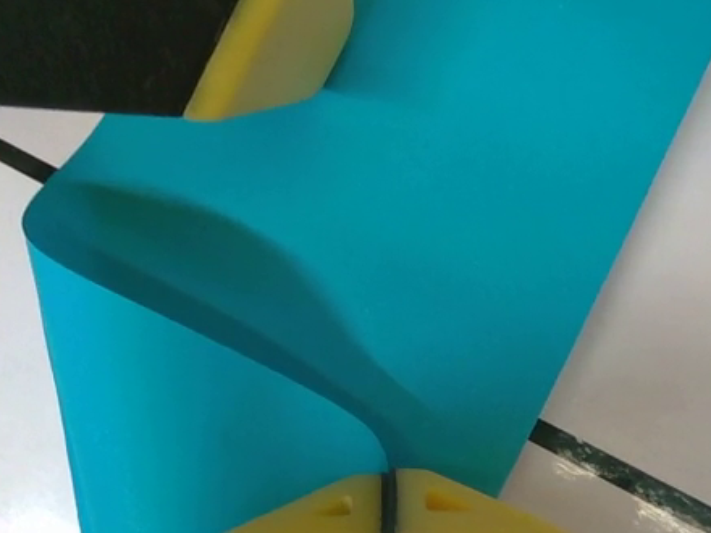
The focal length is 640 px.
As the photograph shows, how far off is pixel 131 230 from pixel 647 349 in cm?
9.1

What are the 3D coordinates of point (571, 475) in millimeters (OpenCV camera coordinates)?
(35, 34, 101)

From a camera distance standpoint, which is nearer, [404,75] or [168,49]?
[168,49]

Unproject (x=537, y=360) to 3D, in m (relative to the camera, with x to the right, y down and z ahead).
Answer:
(0.029, 0.015, 0.102)

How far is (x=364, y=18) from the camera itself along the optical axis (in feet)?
0.376

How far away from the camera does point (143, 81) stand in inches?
2.80

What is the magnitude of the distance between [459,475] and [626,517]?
1.06 inches

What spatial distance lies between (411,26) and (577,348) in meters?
0.063

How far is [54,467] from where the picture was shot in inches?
4.55

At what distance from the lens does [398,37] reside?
11.3cm

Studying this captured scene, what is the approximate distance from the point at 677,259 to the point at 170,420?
0.088m

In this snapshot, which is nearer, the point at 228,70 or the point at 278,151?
the point at 228,70

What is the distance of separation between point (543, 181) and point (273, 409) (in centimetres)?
5.9

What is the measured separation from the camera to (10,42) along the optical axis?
6.3 cm

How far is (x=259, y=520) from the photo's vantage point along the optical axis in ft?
0.246

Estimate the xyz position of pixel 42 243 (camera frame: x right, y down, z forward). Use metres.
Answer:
(-0.057, -0.004, 0.117)

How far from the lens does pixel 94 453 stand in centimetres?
10.9

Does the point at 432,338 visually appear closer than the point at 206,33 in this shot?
No

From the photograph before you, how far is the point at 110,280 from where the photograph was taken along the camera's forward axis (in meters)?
0.115

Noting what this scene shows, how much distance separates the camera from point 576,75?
0.349 ft

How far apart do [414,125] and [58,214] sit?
67mm
